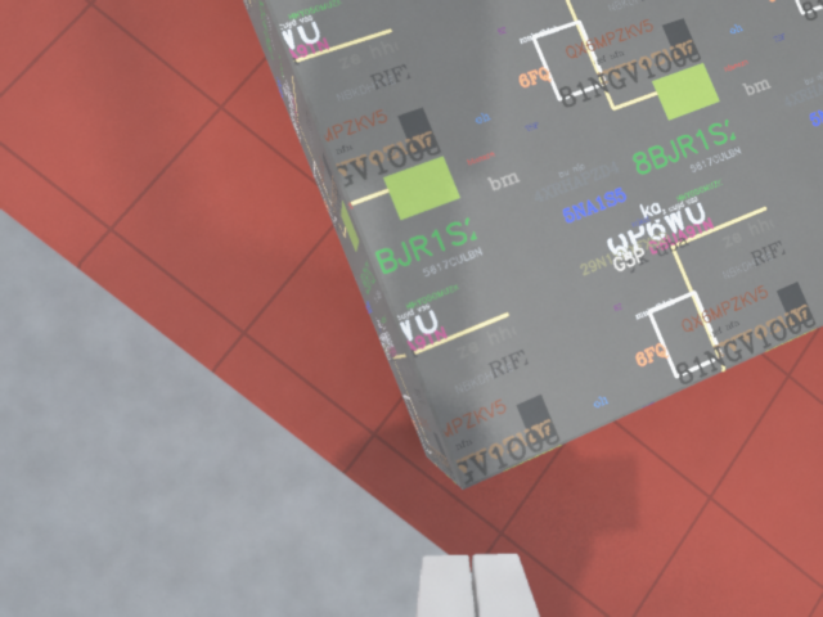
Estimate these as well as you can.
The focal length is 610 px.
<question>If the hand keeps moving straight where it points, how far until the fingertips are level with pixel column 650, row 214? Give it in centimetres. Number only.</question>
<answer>5.2</answer>
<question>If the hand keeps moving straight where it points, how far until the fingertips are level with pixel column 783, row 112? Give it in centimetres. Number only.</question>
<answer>6.9</answer>
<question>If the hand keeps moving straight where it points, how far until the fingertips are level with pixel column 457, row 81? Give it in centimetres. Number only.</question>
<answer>6.2</answer>
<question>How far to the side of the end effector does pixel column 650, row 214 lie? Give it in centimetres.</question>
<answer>4.4 to the right</answer>
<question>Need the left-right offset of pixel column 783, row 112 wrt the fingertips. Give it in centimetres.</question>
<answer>8.0 to the right</answer>
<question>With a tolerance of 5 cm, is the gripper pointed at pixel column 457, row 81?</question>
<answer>No</answer>
